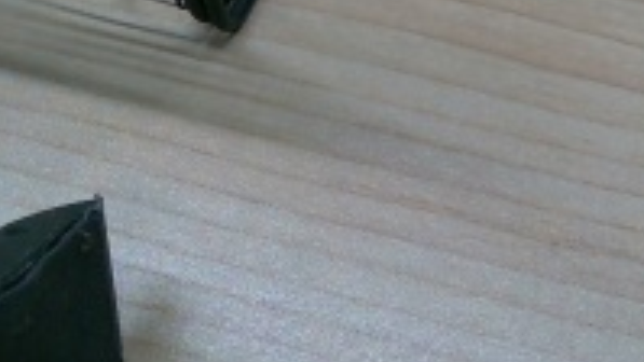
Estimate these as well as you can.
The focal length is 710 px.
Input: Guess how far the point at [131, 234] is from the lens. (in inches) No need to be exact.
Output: Approx. 4 inches.
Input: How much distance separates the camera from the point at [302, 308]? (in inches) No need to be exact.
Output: Approx. 4 inches.
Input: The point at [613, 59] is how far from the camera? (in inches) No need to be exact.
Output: Approx. 4 inches.
